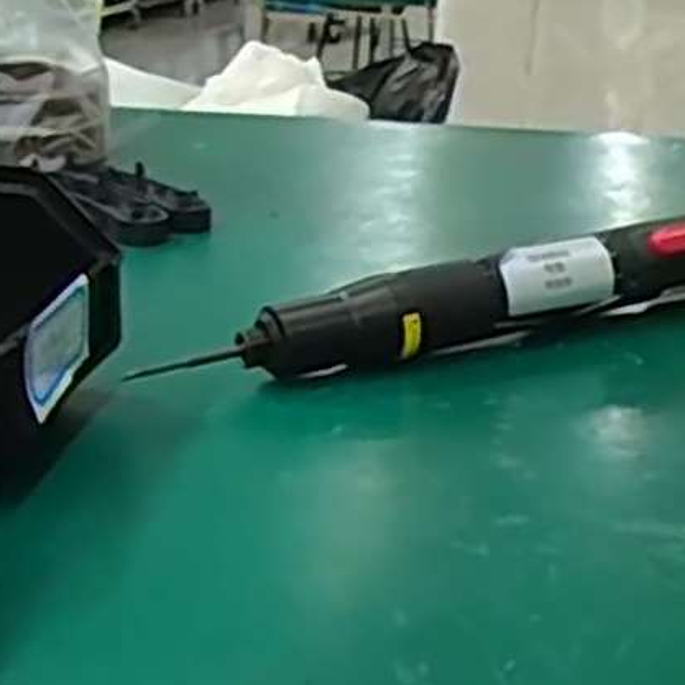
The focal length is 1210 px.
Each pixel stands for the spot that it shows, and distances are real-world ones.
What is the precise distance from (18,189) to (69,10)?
0.43 meters

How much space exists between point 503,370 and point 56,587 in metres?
0.20

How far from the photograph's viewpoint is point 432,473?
0.37 meters

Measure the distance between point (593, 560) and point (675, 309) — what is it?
233 mm

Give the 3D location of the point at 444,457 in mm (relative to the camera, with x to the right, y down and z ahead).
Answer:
(32, 36, 382)

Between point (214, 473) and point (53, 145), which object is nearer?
point (214, 473)

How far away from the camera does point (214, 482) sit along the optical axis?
36.8 centimetres

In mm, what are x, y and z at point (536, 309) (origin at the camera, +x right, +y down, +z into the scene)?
(75, -13, 472)

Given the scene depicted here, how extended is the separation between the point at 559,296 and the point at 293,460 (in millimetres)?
150

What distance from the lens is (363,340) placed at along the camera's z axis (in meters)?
0.44

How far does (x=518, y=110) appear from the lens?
2549 mm

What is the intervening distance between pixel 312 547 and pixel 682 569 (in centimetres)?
9.7

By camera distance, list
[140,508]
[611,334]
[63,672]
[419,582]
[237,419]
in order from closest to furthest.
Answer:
[63,672] → [419,582] → [140,508] → [237,419] → [611,334]

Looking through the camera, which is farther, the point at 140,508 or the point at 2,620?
the point at 140,508

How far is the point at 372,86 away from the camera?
122.6cm

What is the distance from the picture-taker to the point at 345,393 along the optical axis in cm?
43.2

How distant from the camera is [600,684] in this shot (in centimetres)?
27.3

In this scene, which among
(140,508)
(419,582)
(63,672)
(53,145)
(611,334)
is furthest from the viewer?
(53,145)

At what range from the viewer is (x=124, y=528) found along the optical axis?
0.34 m

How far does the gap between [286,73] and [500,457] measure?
2.556 ft

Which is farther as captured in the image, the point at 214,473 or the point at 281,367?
the point at 281,367

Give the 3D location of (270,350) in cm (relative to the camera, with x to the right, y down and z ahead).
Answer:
(-2.6, 0.3, 43.3)

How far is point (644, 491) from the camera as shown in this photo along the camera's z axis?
1.185ft
